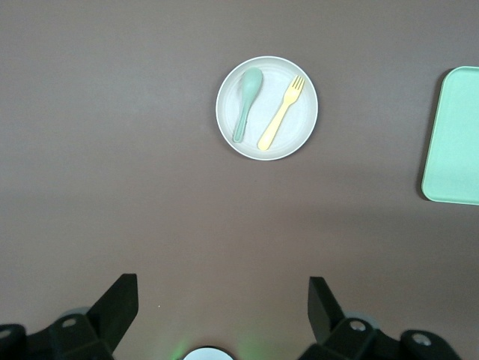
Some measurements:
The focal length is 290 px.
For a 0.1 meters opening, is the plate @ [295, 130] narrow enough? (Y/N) N
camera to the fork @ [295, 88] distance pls 0.572 meters
